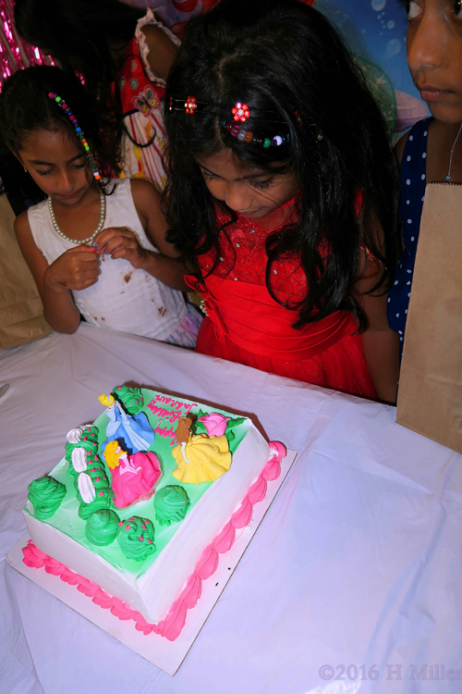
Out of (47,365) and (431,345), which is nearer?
(431,345)

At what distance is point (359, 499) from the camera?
2.26 ft

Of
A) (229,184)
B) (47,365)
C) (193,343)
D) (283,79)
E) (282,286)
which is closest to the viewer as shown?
(283,79)

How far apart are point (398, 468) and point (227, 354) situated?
564 millimetres

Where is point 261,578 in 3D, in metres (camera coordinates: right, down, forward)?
(0.04, 0.33, 0.63)

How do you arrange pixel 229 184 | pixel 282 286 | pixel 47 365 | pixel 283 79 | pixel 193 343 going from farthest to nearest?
pixel 193 343, pixel 47 365, pixel 282 286, pixel 229 184, pixel 283 79

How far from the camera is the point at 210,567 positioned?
24.9 inches

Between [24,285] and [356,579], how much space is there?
3.63 feet

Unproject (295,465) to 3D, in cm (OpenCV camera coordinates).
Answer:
(11, 20, 76)

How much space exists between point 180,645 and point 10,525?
1.26ft

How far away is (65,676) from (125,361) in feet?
2.07

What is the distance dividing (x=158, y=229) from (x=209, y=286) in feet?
1.20

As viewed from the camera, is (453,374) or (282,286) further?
(282,286)

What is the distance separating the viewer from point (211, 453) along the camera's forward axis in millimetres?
630

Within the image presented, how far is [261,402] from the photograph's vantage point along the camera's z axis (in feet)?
2.90

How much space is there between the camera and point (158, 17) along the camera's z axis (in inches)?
56.9

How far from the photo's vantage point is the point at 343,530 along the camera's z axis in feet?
2.15

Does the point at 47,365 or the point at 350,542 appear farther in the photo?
the point at 47,365

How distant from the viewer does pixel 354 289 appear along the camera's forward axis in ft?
2.95

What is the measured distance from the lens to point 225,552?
66cm

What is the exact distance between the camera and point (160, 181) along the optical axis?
157 centimetres

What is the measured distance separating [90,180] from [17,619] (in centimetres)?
98

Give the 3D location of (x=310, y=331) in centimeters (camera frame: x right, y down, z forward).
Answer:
(18, -3, 98)
